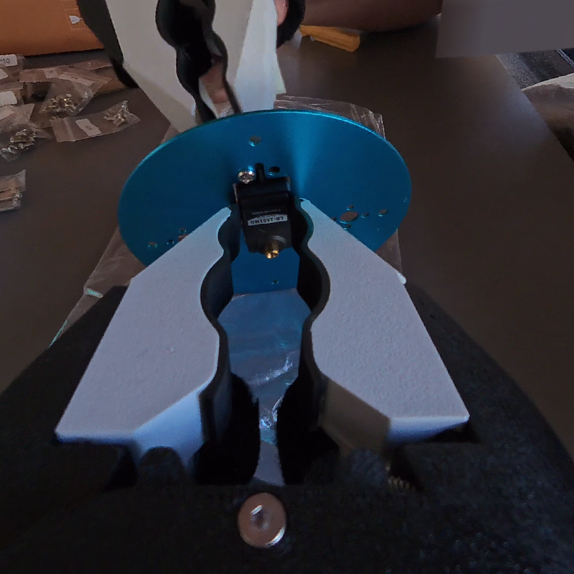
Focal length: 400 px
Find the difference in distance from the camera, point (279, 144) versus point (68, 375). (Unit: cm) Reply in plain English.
Along the optical axis, point (279, 144) lies beyond point (68, 375) by 5.0 cm.
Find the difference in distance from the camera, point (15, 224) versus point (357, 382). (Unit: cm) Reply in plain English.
Along the optical axis, point (15, 224) lies beyond point (357, 382) by 16.4 cm.
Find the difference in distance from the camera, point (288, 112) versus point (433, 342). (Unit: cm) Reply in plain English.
Along the optical axis, point (288, 112) lies beyond point (433, 342) by 3.2 cm.
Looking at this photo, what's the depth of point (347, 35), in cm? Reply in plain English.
Point (347, 35) has a depth from the camera of 38.2 cm.
